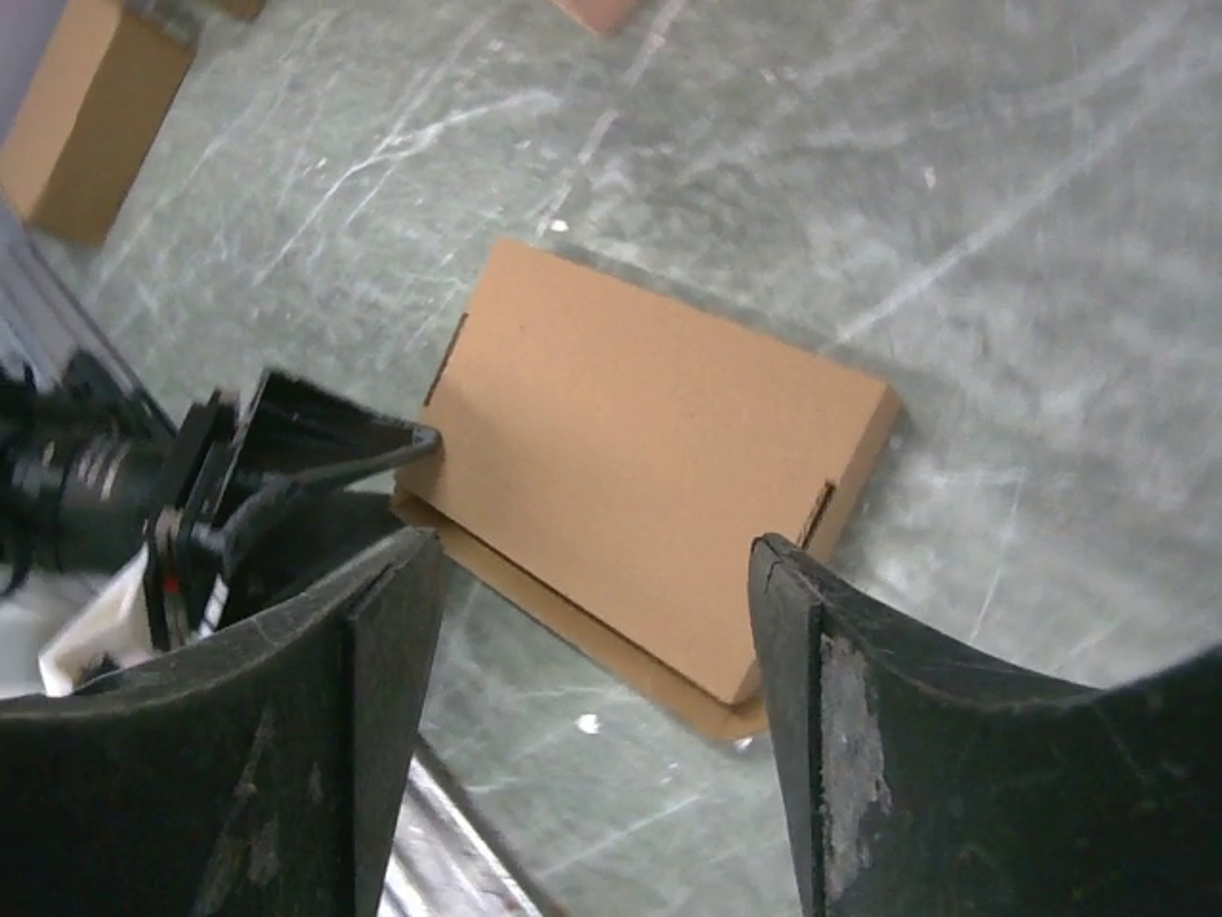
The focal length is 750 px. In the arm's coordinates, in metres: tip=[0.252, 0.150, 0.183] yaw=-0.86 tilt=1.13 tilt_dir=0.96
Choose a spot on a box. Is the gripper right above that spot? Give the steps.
Box: at (631, 434)
Where the gripper would land: (820, 566)
Offset right in the image ≈ -0.068 m
Offset up in the image ≈ 0.053 m
Image right, in the arm's axes = (cos(yaw), sin(yaw)) = (cos(-0.86), sin(-0.86)) = (0.652, -0.758)
Image up, in the arm's axes = (-sin(yaw), cos(yaw)) = (0.758, 0.652)
Move = offset right · image right + offset up · image up = -0.068 · (0.652, -0.758) + 0.053 · (0.758, 0.652) = (-0.004, 0.086) m
Goal = tip + move = (0.252, 0.150) + (-0.004, 0.086) = (0.248, 0.236) m
Distance to move = √((-0.004)² + 0.086²) = 0.086 m
Lined up (within 0.02 m)? 0.086 ≥ 0.02, so no
